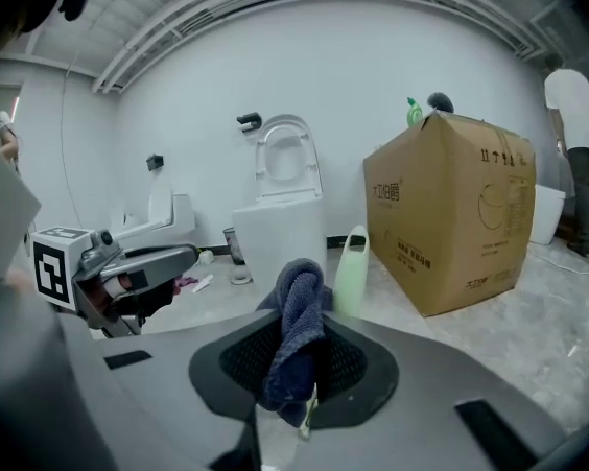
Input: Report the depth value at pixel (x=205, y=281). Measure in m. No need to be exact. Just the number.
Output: 0.90
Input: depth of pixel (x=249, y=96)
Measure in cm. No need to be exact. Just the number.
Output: 98
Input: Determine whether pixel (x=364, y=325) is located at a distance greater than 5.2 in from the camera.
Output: No.
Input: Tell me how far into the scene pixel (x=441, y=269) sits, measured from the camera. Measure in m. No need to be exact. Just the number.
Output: 0.36
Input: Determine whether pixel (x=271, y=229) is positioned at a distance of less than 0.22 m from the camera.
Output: No.
